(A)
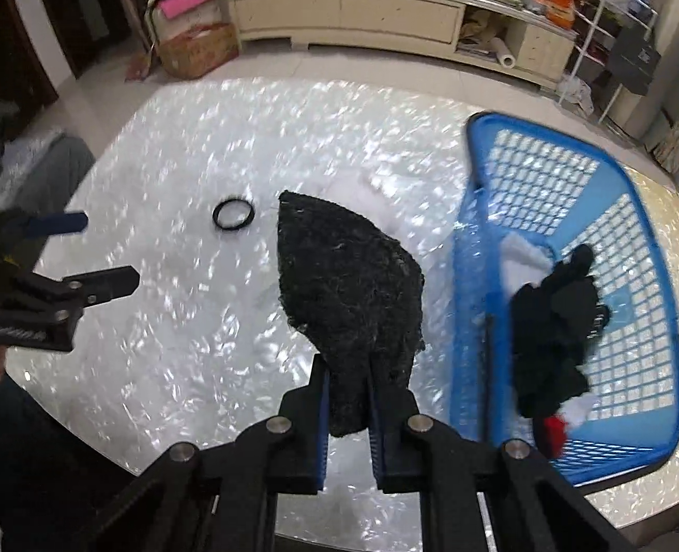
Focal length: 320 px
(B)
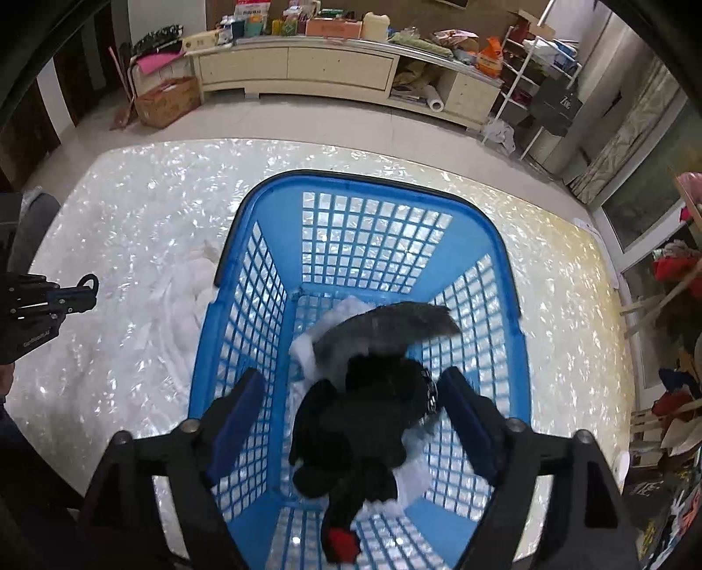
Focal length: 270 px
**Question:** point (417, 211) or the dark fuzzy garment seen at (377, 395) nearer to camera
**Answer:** the dark fuzzy garment seen at (377, 395)

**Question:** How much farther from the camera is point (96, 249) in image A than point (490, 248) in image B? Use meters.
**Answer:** 0.13m

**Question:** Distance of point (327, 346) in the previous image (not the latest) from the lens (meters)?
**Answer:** around 0.10m

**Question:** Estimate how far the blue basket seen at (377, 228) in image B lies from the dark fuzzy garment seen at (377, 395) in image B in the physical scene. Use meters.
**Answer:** around 0.13m

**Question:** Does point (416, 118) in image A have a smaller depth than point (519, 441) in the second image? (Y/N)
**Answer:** N

